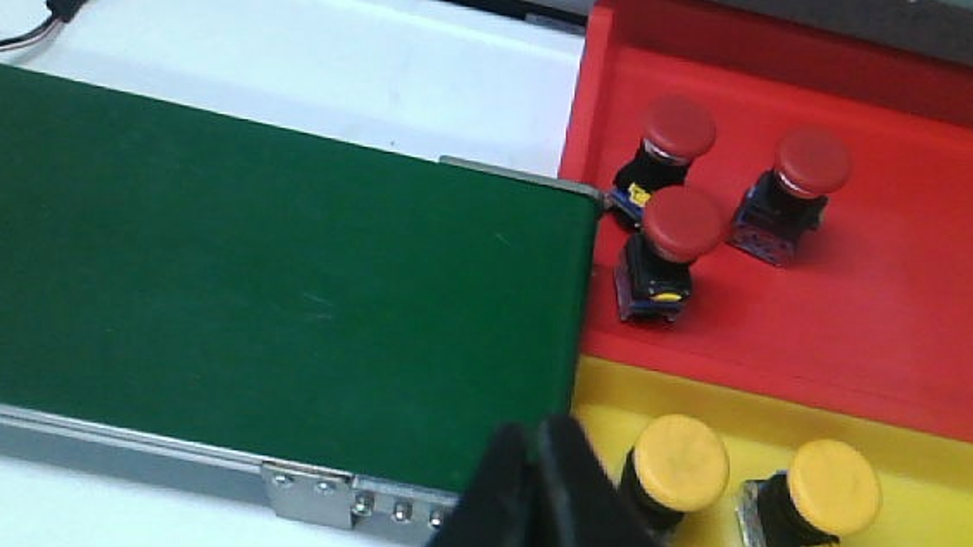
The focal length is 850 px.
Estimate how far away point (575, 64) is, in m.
0.53
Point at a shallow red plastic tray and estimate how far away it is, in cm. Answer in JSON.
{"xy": [930, 311], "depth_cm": 47.5}
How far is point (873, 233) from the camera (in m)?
0.50
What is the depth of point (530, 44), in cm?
53.7
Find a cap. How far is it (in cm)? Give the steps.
Location: (832, 478)
Endpoints: (803, 517), (863, 457)
Span in pixels = √((863 - 803)² + (517 - 457)²) = 85 px
Physical span ≈ 3.5 cm
Distance = focal length · physical span / span in pixels = 850 · 3.5 / 85 = 35.0 cm
